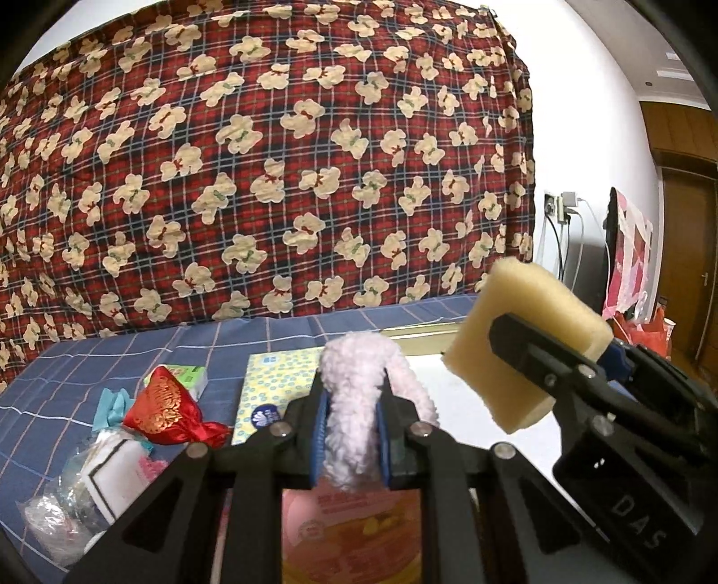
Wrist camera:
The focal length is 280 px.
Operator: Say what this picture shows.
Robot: Black grippers hold a fluffy pink item and a pale yellow block above a blue checked surface with assorted small items on it.
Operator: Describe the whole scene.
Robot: Two black grippers are working over a surface covered with a blue checked cloth, where a shiny red wrapped item, clear plastic and other small things lie. A red plaid cloth printed with bears hangs behind it. To the right are a white wall with plugged-in cables and a brown wooden door.
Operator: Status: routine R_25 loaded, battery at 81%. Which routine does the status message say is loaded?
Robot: R_25
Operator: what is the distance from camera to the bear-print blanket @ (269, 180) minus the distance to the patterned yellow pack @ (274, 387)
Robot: Around 7.8 in, I think.
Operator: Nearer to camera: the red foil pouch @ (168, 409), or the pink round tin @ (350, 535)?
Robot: I'd say the pink round tin.
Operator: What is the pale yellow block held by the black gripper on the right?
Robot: It looks like a sponge.
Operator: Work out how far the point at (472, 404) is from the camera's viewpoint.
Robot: Looks like 9.8 in.
